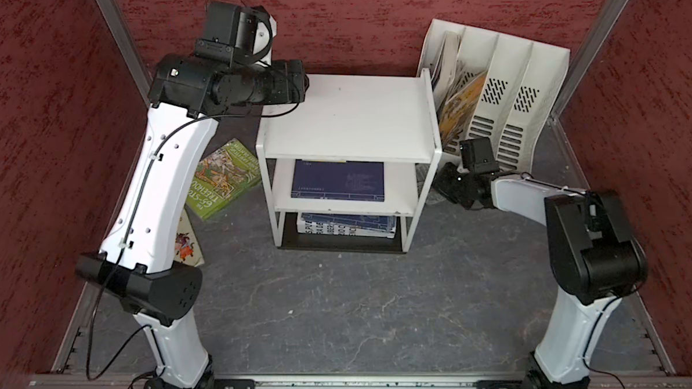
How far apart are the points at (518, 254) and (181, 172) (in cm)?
78.3
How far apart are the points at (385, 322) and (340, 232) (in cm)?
20.9
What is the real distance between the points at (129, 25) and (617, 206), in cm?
109.5
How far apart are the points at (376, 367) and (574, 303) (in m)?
0.401
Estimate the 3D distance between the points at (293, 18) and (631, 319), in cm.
100.2
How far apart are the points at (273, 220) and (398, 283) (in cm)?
30.2
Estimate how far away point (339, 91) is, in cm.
78.0
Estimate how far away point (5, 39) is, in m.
0.709
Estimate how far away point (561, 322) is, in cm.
60.0
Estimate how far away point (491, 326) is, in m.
0.844
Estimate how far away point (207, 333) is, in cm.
83.3
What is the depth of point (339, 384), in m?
0.788
